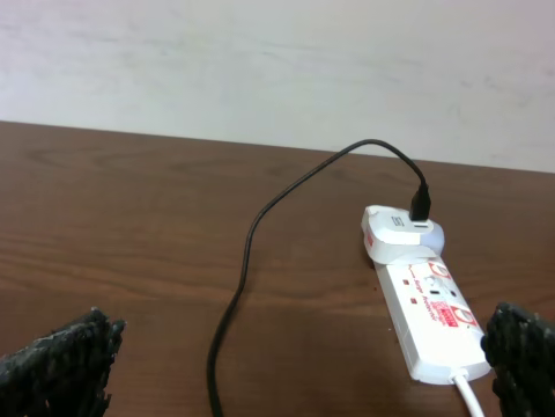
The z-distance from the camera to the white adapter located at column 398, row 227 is 13.3 inches.
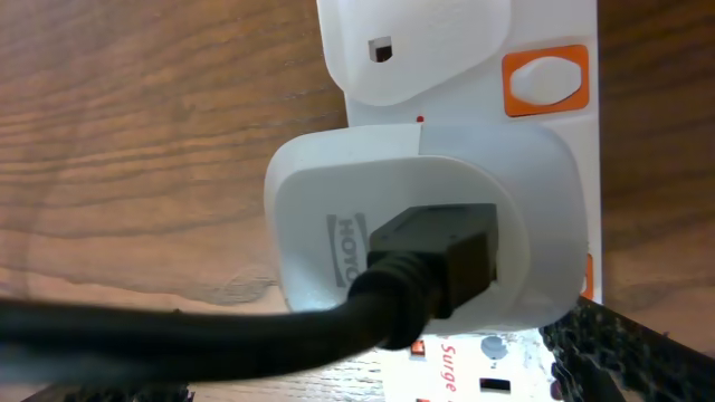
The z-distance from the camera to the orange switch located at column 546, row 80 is 3.5 inches.
